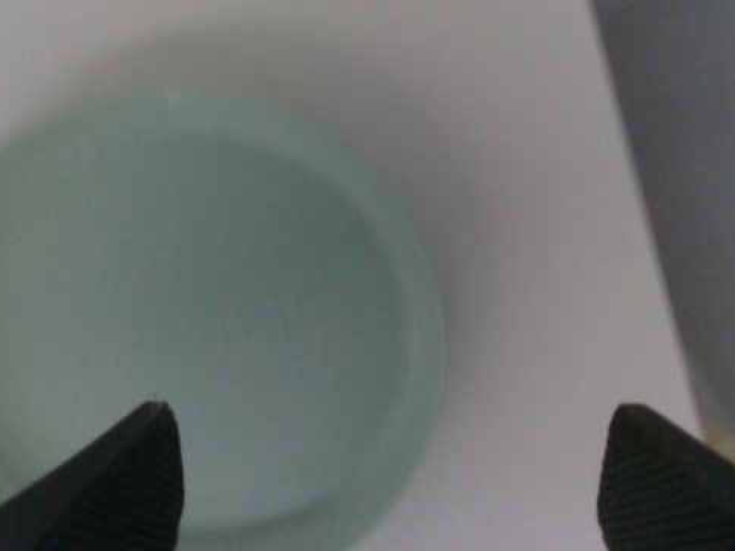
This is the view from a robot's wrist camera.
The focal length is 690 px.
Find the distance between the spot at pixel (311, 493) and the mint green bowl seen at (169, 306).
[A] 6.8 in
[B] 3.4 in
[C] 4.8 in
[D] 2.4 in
[B] 3.4 in
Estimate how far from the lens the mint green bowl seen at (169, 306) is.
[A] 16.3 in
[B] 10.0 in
[B] 10.0 in
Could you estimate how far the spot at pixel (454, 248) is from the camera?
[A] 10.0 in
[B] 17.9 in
[A] 10.0 in
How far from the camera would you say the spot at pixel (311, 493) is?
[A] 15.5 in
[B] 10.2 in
[B] 10.2 in
